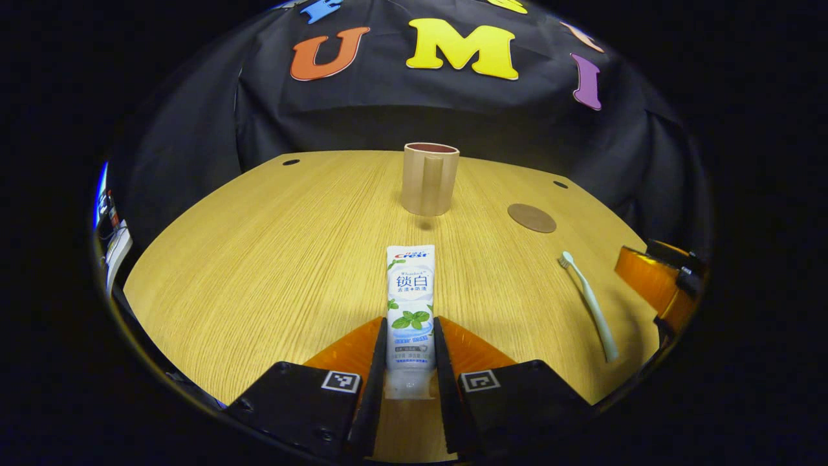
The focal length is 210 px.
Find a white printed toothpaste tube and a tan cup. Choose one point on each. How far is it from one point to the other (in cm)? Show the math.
White printed toothpaste tube: pixel (409, 304), depth ~ 12.9 cm
Tan cup: pixel (429, 178), depth ~ 22.7 cm
Gap in the image plane ~ 12.9 cm
Depth gap = 22.7 - 12.9 = 9.8 cm
Straight-line distance = sqrt(gap in the image plane**2 + depth gap**2) = sqrt(12.9**2 + 9.8**2) = 16.2 cm
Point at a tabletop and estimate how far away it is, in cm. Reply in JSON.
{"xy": [278, 259], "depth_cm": 18.1}
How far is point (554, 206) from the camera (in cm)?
34.1
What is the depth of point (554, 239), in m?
0.24
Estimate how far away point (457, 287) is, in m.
0.17
